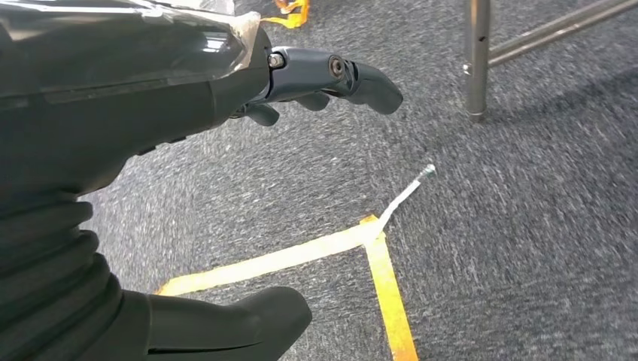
Tell me the distance from the viewpoint to the spot at pixel (487, 20). Write numbers in words. Answer: Forty-two centimetres
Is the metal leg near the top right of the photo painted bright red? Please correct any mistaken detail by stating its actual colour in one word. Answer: Silver.
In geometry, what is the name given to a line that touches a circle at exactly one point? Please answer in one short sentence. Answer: Such a line is called a tangent.
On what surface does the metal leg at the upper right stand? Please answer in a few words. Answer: On the grey carpet.
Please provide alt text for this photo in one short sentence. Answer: A dark robotic hand reaches over a grey carpet marked with strips of yellow tape, near a metal furniture leg.
What's the camera depth reading for the carpet at pixel (527, 226)? Write numbers in words. Answer: Fifty-two centimetres
